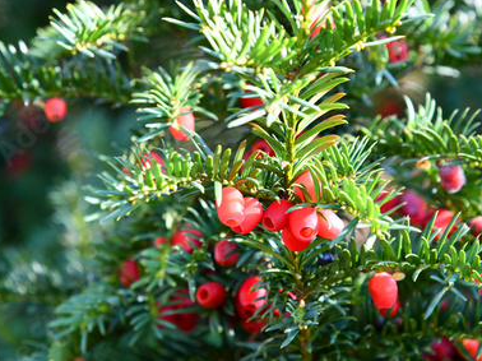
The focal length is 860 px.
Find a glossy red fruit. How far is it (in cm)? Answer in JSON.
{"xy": [250, 297], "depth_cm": 23.7}
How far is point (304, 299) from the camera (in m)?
0.221
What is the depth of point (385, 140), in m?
0.247
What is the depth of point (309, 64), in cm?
20.2
